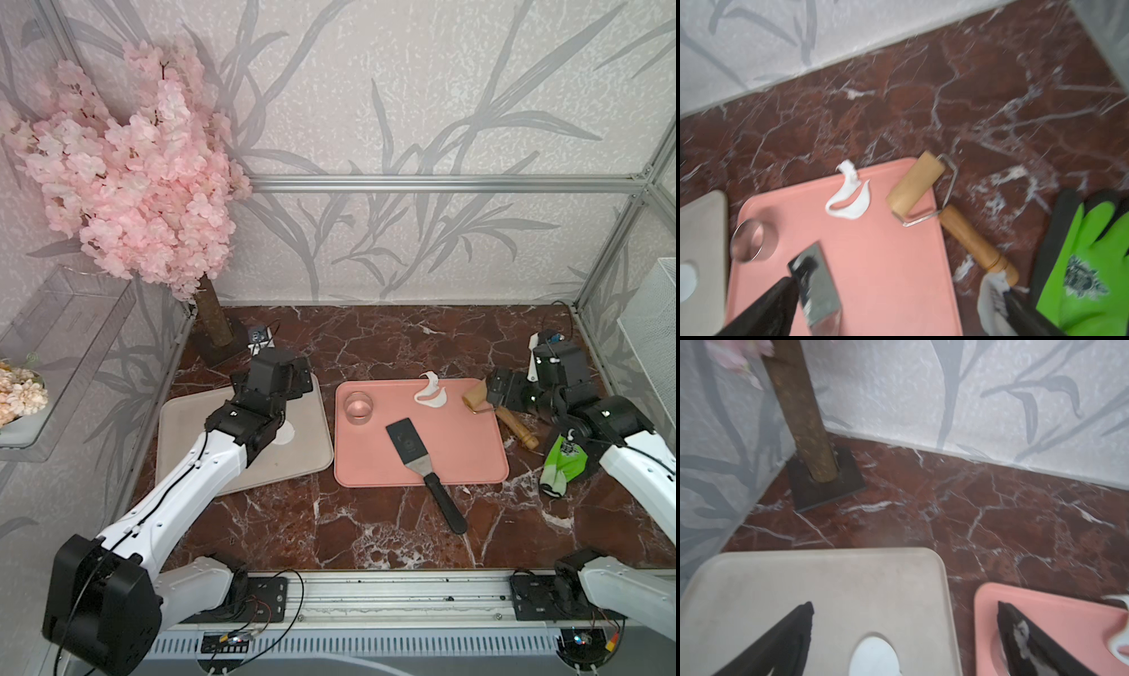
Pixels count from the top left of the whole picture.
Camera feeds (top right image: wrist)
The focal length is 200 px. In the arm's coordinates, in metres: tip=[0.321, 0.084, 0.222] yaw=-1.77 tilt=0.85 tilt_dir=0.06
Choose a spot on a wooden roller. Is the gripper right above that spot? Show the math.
Wooden roller: pixel (915, 186)
Going straight down, the gripper lands at: (930, 261)
Gap right in the picture ≈ -0.012 m
Gap up in the picture ≈ 0.096 m
Picture right, in the arm's axes = (cos(yaw), sin(yaw)) = (cos(-1.77), sin(-1.77)) = (-0.198, -0.980)
Picture up, in the arm's axes = (-sin(yaw), cos(yaw)) = (0.980, -0.198)
Move = gap right · picture right + gap up · picture up = -0.012 · (-0.198, -0.980) + 0.096 · (0.980, -0.198) = (0.096, -0.007) m
Target = tip + move = (0.321, 0.084) + (0.096, -0.007) = (0.417, 0.077) m
Length of the move = √(0.096² + (-0.007)²) = 0.096 m
Lined up (within 0.02 m)? 0.096 ≥ 0.02, so no
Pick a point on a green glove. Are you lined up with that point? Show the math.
Green glove: pixel (1099, 262)
Going straight down, the gripper lands at: (930, 261)
Gap right in the picture ≈ 0.195 m
Gap up in the picture ≈ 0.004 m
Picture right, in the arm's axes = (cos(yaw), sin(yaw)) = (cos(-1.77), sin(-1.77)) = (-0.198, -0.980)
Picture up, in the arm's axes = (-sin(yaw), cos(yaw)) = (0.980, -0.198)
Move = gap right · picture right + gap up · picture up = 0.195 · (-0.198, -0.980) + 0.004 · (0.980, -0.198) = (-0.035, -0.192) m
Target = tip + move = (0.321, 0.084) + (-0.035, -0.192) = (0.286, -0.108) m
Length of the move = √((-0.035)² + (-0.192)²) = 0.195 m
Lined up (within 0.02 m)? 0.195 ≥ 0.02, so no
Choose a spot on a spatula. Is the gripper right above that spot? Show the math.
Spatula: pixel (817, 281)
Going straight down, the gripper lands at: (930, 261)
Gap right in the picture ≈ -0.183 m
Gap up in the picture ≈ -0.032 m
Picture right, in the arm's axes = (cos(yaw), sin(yaw)) = (cos(-1.77), sin(-1.77)) = (-0.198, -0.980)
Picture up, in the arm's axes = (-sin(yaw), cos(yaw)) = (0.980, -0.198)
Move = gap right · picture right + gap up · picture up = -0.183 · (-0.198, -0.980) + (-0.032) · (0.980, -0.198) = (0.005, 0.186) m
Target = tip + move = (0.321, 0.084) + (0.005, 0.186) = (0.326, 0.270) m
Length of the move = √(0.005² + 0.186²) = 0.186 m
Lined up (within 0.02 m)? 0.186 ≥ 0.02, so no
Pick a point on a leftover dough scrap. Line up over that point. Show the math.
Leftover dough scrap: pixel (859, 205)
Going straight down, the gripper lands at: (930, 261)
Gap right in the picture ≈ -0.115 m
Gap up in the picture ≈ 0.082 m
Picture right, in the arm's axes = (cos(yaw), sin(yaw)) = (cos(-1.77), sin(-1.77)) = (-0.198, -0.980)
Picture up, in the arm's axes = (-sin(yaw), cos(yaw)) = (0.980, -0.198)
Move = gap right · picture right + gap up · picture up = -0.115 · (-0.198, -0.980) + 0.082 · (0.980, -0.198) = (0.103, 0.096) m
Target = tip + move = (0.321, 0.084) + (0.103, 0.096) = (0.424, 0.180) m
Length of the move = √(0.103² + 0.096²) = 0.141 m
Lined up before the move (within 0.02 m)? 0.141 ≥ 0.02, so no
